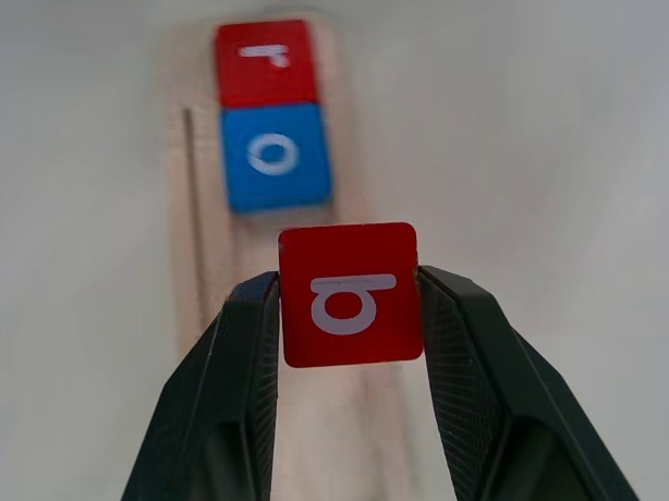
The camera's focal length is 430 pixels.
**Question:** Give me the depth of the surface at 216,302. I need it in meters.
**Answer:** 0.132m

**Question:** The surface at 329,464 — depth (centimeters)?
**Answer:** 12.2cm

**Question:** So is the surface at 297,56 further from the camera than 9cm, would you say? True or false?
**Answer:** true

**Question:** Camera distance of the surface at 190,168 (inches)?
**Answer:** 5.5in

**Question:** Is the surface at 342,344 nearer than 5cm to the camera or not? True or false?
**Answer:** false

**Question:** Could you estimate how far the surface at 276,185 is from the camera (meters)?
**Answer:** 0.139m

